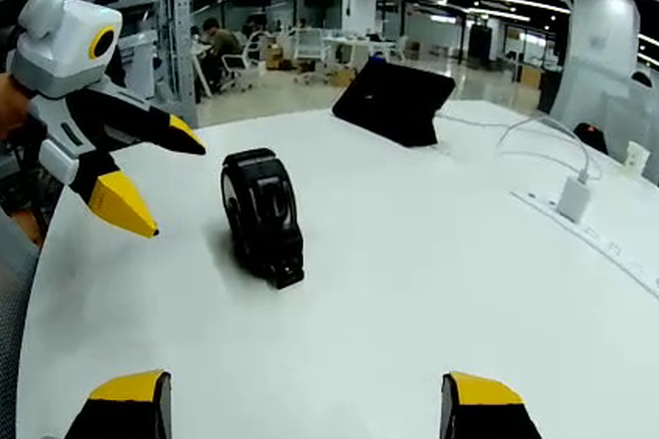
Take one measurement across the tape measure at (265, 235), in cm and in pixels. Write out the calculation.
Actual size ≈ 10.9 cm
Endpoints: (248, 150), (275, 286)
Apparent size = √((275 − 248)² + (286 − 150)²) = 139 px
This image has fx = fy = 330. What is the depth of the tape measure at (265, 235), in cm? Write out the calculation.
Distance from the camera = focal length × actual size ÷ apparent size = 330 × 10.9 ÷ 139 = 25.9 cm
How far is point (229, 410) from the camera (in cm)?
16.3
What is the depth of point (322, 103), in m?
3.407
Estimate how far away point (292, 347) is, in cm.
20.5
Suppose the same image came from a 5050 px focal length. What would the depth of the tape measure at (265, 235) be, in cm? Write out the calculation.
Distance from the camera = focal length × actual size ÷ apparent size = 5050 × 10.9 ÷ 139 = 396.0 cm
